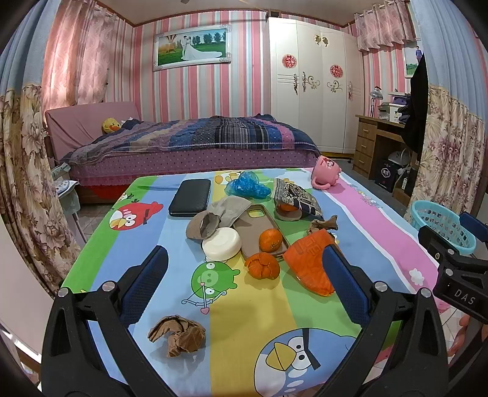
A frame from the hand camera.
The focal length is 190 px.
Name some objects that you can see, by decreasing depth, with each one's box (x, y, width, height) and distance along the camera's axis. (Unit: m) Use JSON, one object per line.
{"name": "yellow plush toy", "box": [102, 118, 19, 15], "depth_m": 1.802}
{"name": "pink mug", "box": [311, 155, 31, 35], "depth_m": 0.479}
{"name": "black leather wallet", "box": [168, 179, 43, 38], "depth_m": 0.417}
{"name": "blue plastic bag", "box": [224, 171, 47, 28], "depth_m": 0.415}
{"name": "brown phone case", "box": [233, 204, 56, 55], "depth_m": 0.336}
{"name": "crumpled brown paper", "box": [307, 215, 31, 20], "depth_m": 0.297}
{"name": "white round container", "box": [202, 228, 40, 34], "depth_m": 0.273}
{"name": "orange cloth pouch", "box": [283, 229, 52, 68], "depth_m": 0.224}
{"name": "crumpled brown paper", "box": [148, 315, 57, 42], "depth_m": 0.130}

